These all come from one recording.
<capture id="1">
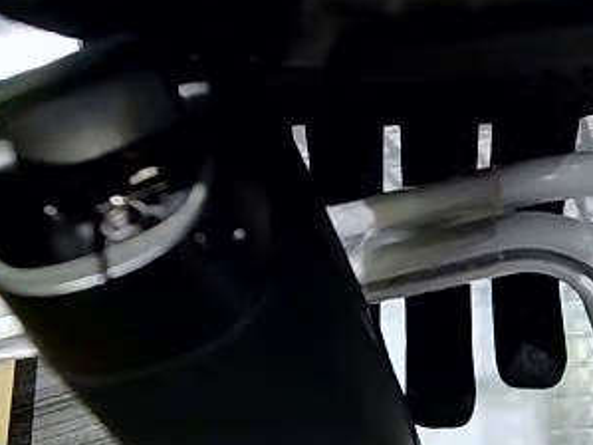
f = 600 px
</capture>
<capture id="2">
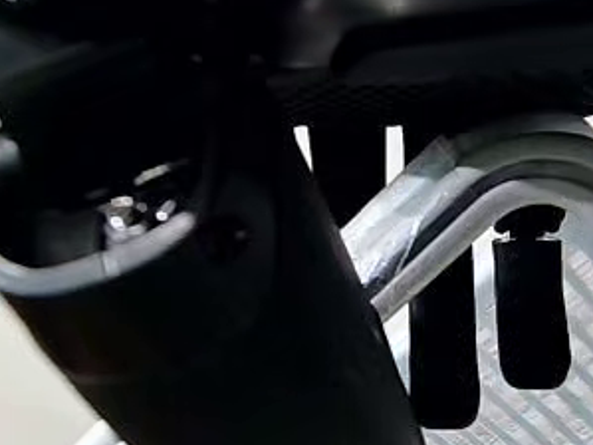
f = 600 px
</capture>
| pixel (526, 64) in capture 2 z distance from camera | 6.4cm |
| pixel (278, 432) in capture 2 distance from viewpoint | 6.6cm |
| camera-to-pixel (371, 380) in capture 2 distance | 6.8cm |
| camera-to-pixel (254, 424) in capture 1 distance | 6.6cm |
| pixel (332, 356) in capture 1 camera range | 6.6cm |
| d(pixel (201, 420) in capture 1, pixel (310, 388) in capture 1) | 1.2cm |
